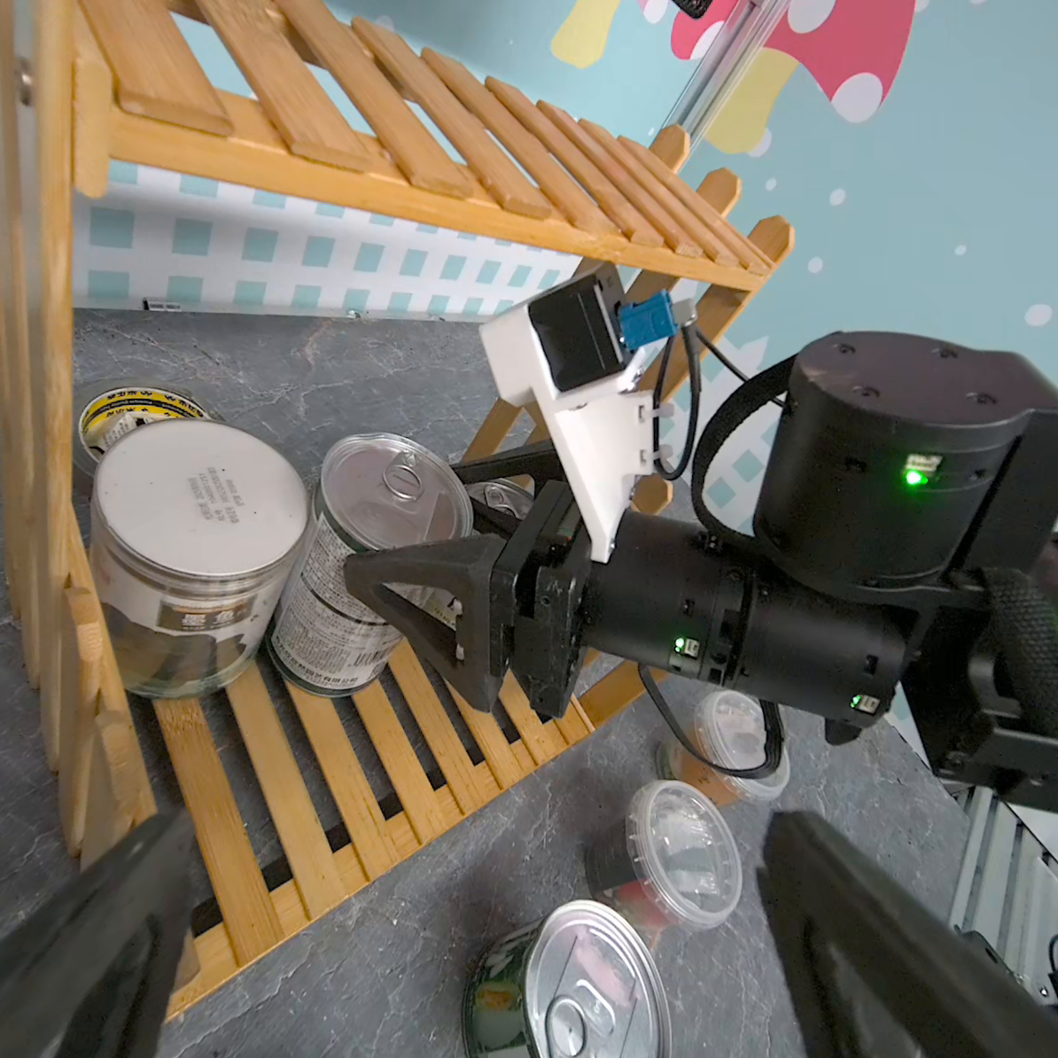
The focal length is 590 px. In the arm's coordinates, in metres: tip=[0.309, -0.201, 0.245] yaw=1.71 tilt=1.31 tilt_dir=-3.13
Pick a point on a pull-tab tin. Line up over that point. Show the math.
Pull-tab tin: at (375, 517)
Where the gripper would land: (226, 1054)
Error right in the picture ≈ -0.004 m
Error up in the picture ≈ 0.159 m
Picture right, in the arm's axes = (cos(yaw), sin(yaw)) = (cos(1.71), sin(1.71)) = (-0.139, 0.990)
Picture up, in the arm's axes = (-sin(yaw), cos(yaw)) = (-0.990, -0.139)
Move = error right × picture right + error up × picture up = -0.004 × (-0.139, 0.990) + 0.159 × (-0.990, -0.139) = (-0.157, -0.026) m
New position = tip + move = (0.309, -0.201) + (-0.157, -0.026) = (0.152, -0.227) m
Distance to move = √((-0.157)² + (-0.026)²) = 0.159 m
Lined up already (within 0.02 m)? 0.159 ≥ 0.02, so no
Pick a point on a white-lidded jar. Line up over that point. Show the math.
White-lidded jar: at (199, 517)
Where the gripper would land: (226, 1054)
Error right in the picture ≈ -0.072 m
Error up in the picture ≈ 0.141 m
Picture right, in the arm's axes = (cos(yaw), sin(yaw)) = (cos(1.71), sin(1.71)) = (-0.139, 0.990)
Picture up, in the arm's axes = (-sin(yaw), cos(yaw)) = (-0.990, -0.139)
Move = error right × picture right + error up × picture up = -0.072 × (-0.139, 0.990) + 0.141 × (-0.990, -0.139) = (-0.130, -0.091) m
New position = tip + move = (0.309, -0.201) + (-0.130, -0.091) = (0.179, -0.292) m
Distance to move = √((-0.130)² + (-0.091)²) = 0.159 m
Lined up already (within 0.02 m)? 0.159 ≥ 0.02, so no
